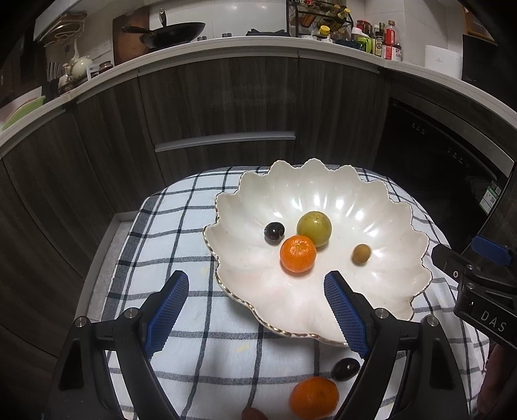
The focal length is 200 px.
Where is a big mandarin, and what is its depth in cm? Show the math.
Location: (299, 250)
Edges: (298, 235), (298, 272)
Size in the image = 272 - 235 = 37 px
Real size ≈ 4.4 cm
Distance = focal length × real size / size in the image = 200 × 4.4 / 37 = 23.8 cm
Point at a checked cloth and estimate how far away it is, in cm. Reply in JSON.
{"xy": [219, 363], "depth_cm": 16.3}
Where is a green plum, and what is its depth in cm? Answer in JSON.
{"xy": [315, 225], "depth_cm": 23.9}
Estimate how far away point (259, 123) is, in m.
0.69
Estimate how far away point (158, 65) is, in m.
0.47
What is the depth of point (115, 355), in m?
0.15
